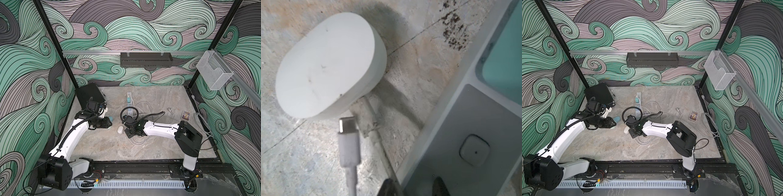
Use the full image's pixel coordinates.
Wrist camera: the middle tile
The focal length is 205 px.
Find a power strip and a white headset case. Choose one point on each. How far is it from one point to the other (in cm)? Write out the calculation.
Power strip: at (468, 113), depth ≈ 10.0 cm
White headset case: at (329, 68), depth ≈ 9.9 cm
Difference across the image ≈ 7.0 cm
Depth difference = 10.0 - 9.9 = 0.1 cm
Distance = √(difference across the image² + depth difference²) = √(7.0² + 0.1²) = 7.0 cm
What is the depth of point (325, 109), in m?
0.10
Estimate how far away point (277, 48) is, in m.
0.13
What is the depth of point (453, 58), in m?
0.13
